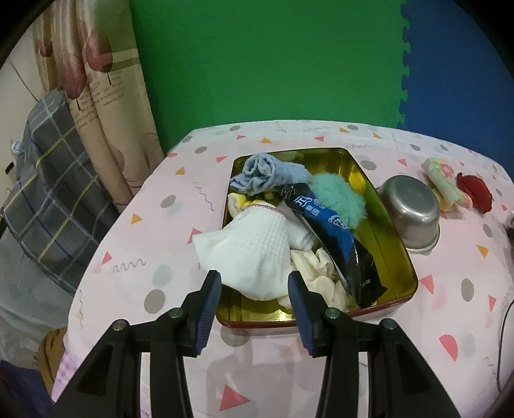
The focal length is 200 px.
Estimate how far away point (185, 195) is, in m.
0.330
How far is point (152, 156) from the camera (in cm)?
55.3
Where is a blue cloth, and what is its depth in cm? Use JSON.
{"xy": [263, 173], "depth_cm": 20.5}
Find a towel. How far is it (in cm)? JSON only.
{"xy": [249, 251], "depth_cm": 15.9}
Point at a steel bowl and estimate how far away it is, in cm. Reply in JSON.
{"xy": [411, 204], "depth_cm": 18.7}
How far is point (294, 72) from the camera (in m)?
0.395
